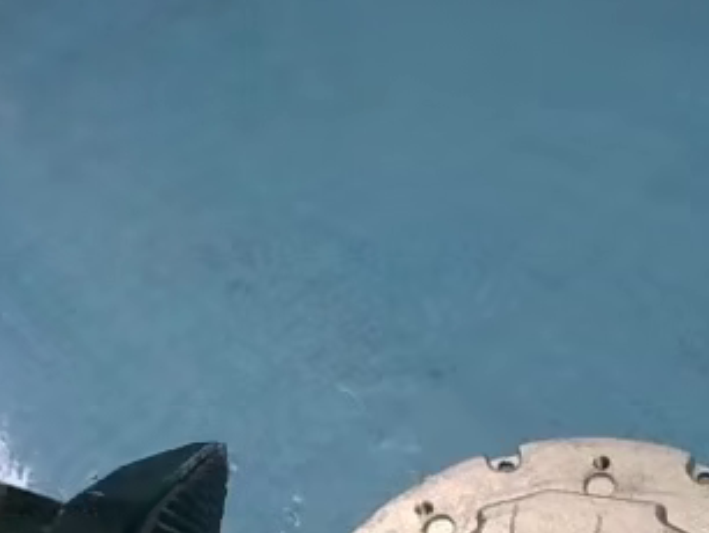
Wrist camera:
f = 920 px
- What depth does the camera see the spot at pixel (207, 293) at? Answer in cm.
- 29.2 cm
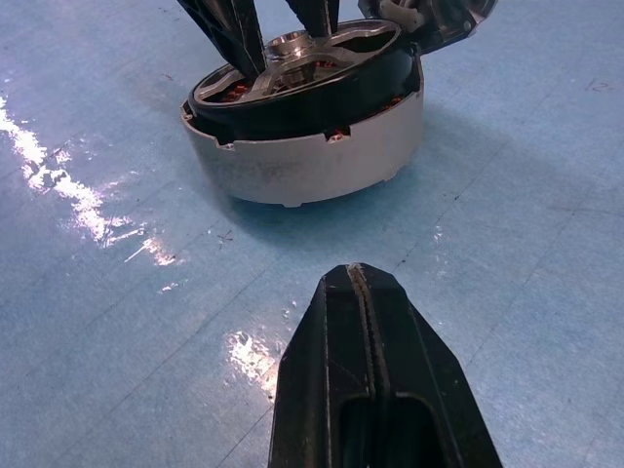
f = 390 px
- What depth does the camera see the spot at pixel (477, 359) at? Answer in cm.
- 12.5 cm
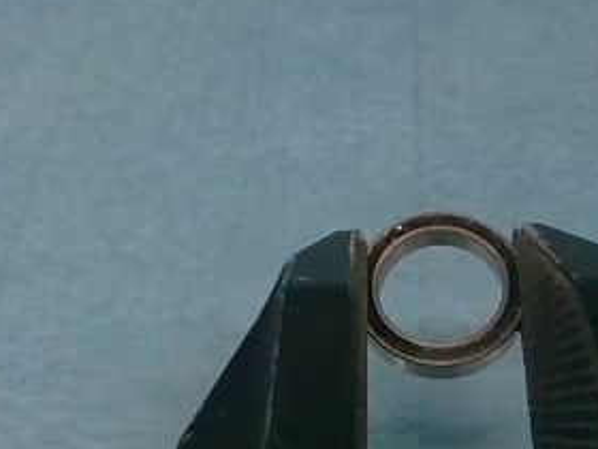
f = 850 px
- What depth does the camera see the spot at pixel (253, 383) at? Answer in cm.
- 7.2 cm
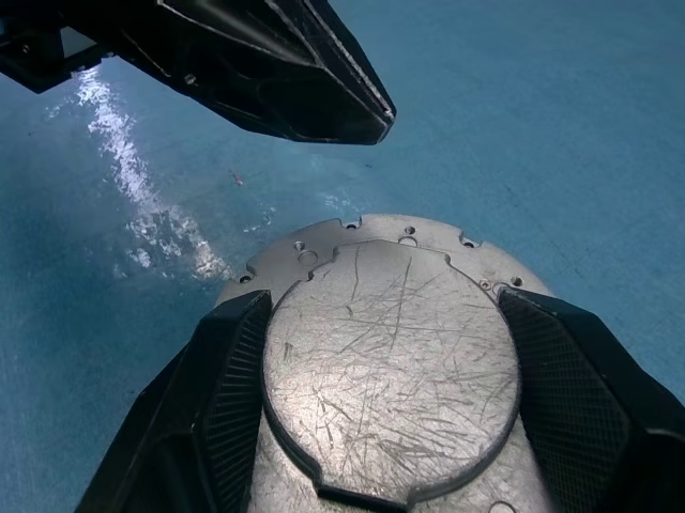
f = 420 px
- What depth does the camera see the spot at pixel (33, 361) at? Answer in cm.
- 13.4 cm
